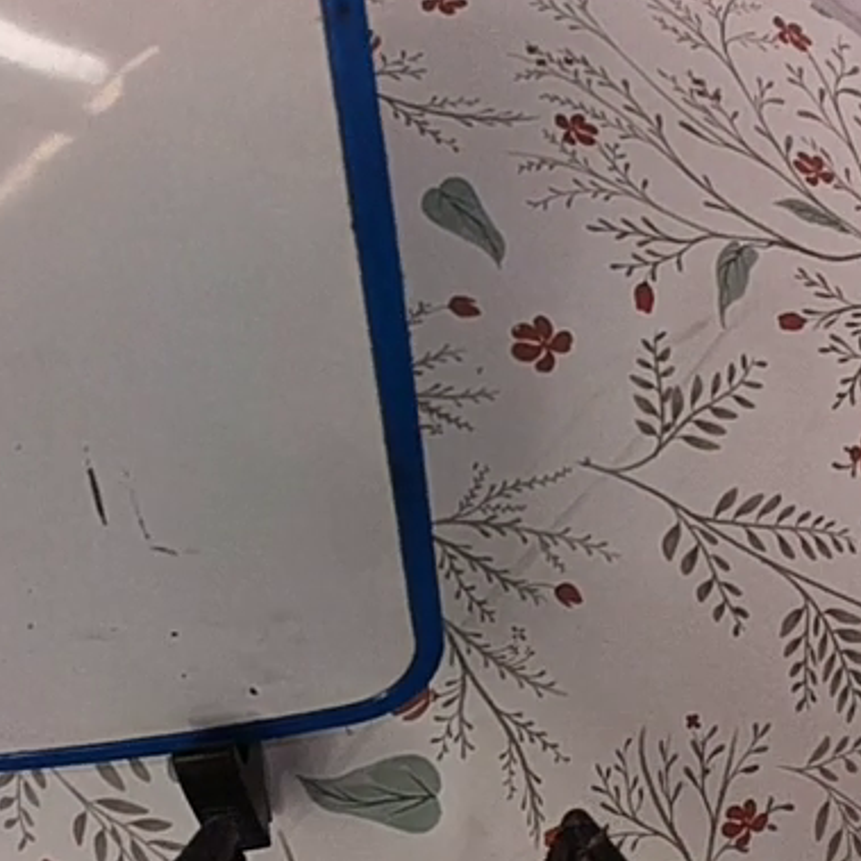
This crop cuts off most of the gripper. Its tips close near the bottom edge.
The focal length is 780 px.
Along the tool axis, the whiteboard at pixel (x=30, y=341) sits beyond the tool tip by 4 centimeters.
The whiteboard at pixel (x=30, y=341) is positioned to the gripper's left.
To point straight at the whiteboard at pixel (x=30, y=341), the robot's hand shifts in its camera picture up.
